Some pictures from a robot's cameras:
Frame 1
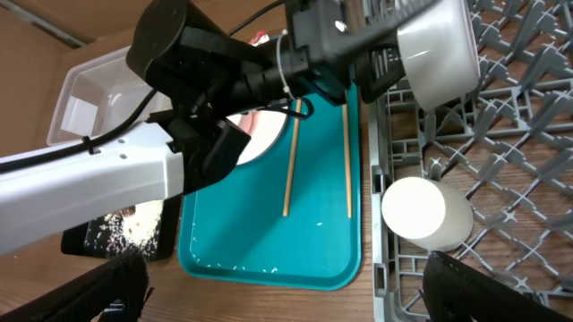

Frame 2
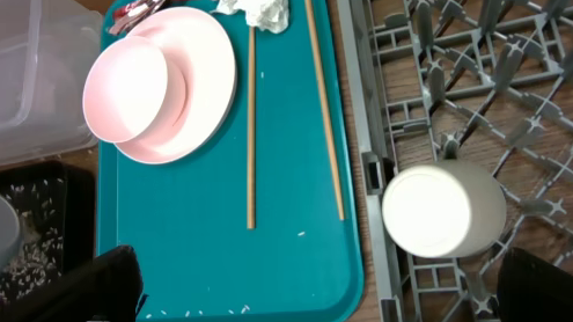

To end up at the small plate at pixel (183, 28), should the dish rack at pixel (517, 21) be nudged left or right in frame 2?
left
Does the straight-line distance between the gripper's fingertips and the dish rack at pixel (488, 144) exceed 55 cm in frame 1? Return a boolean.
false
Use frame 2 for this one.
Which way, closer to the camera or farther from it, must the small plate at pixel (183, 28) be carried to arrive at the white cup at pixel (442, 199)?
closer
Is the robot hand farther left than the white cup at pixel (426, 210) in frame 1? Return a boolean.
true
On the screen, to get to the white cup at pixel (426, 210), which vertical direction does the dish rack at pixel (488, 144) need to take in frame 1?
down
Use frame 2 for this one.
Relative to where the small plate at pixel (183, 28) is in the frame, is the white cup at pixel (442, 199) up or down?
down
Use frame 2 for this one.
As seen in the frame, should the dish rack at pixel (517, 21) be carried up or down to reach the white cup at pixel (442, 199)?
down
